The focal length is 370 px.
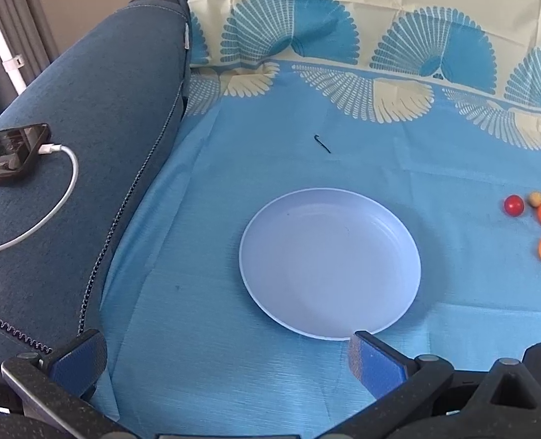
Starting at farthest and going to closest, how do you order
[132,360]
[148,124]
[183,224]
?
[148,124]
[183,224]
[132,360]

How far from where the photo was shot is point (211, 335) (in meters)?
0.350

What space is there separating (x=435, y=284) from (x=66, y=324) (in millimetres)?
383

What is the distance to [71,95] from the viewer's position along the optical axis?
1.243ft

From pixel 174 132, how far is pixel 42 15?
658 millimetres

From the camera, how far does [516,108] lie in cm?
61.4

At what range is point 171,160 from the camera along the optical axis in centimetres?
49.4

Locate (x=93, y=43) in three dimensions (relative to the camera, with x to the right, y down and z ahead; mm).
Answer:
(-262, -277, 478)

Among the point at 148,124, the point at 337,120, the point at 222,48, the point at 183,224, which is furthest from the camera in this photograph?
the point at 222,48

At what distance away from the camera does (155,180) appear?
47.2cm

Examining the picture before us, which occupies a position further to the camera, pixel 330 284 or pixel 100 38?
pixel 100 38

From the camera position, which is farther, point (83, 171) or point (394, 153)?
point (394, 153)

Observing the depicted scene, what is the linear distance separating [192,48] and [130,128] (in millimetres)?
283

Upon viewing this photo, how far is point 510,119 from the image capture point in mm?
591

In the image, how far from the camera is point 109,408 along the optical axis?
0.288 m

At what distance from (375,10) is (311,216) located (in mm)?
424

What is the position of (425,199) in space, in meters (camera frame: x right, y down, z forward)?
(0.208, -0.029, 0.470)

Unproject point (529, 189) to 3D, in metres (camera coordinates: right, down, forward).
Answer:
(0.410, -0.054, 0.482)

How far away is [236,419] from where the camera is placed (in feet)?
0.975

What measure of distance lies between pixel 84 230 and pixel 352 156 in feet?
1.211

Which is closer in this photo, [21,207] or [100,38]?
[21,207]

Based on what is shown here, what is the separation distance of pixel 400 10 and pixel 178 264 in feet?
1.894

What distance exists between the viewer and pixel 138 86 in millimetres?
462
